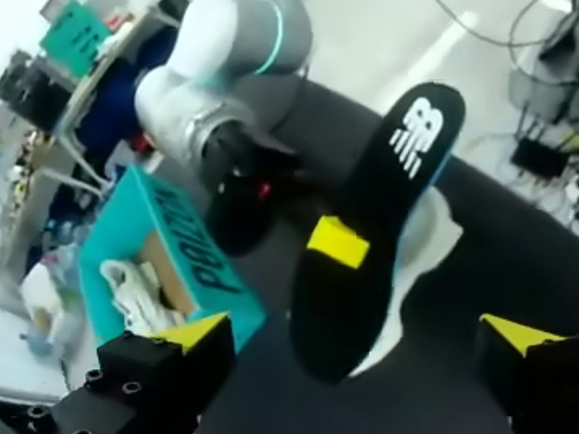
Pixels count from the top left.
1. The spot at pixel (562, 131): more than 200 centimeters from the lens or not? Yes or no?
No
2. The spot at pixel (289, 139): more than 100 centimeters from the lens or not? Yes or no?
No
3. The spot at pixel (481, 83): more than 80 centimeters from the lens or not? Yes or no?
Yes
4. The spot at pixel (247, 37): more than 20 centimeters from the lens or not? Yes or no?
Yes
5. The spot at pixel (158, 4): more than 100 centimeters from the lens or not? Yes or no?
Yes
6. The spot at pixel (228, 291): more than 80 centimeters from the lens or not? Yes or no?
No
